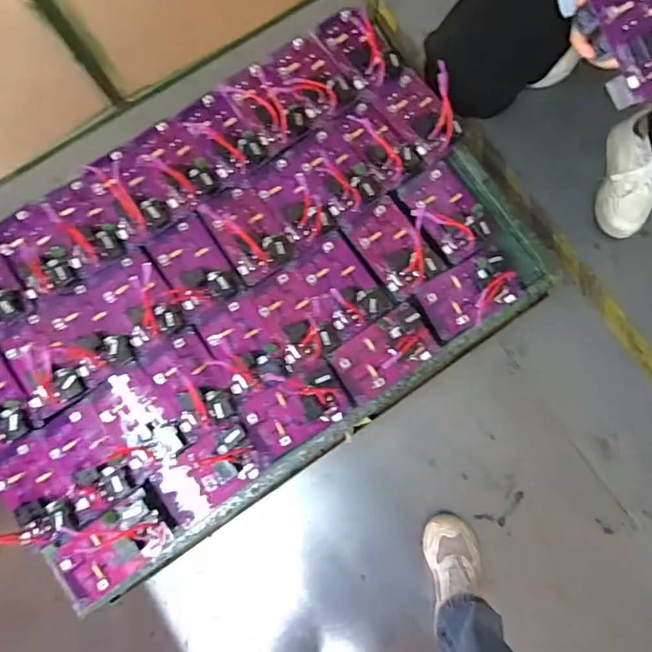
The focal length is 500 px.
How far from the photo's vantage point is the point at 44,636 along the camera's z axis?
85.3 centimetres

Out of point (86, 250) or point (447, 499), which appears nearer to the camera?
point (86, 250)

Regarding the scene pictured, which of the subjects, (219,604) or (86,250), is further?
(219,604)

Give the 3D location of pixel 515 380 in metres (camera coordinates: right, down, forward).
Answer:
(0.358, 0.102, 0.944)

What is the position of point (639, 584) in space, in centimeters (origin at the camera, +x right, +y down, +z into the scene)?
(58.9, 48.7, 93.9)

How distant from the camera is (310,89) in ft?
2.33

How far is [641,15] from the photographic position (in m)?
0.52

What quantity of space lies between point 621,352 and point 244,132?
2.576 feet

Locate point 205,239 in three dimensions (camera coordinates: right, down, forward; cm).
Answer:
(-17.3, -12.4, 71.8)

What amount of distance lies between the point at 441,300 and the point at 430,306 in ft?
0.06

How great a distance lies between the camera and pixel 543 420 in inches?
37.09

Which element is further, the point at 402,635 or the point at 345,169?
the point at 402,635

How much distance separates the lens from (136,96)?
0.65 meters

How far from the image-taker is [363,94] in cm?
74.4

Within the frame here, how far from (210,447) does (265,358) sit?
13.6 centimetres

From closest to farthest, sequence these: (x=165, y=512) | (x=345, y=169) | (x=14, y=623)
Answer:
(x=165, y=512), (x=345, y=169), (x=14, y=623)

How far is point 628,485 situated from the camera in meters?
0.95

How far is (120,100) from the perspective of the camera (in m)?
0.64

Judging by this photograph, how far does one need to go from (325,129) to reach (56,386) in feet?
1.68

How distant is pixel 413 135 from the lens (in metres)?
0.72

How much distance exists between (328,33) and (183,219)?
1.175 feet

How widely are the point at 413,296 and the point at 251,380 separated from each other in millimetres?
253

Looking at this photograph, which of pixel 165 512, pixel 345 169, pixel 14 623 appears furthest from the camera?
pixel 14 623
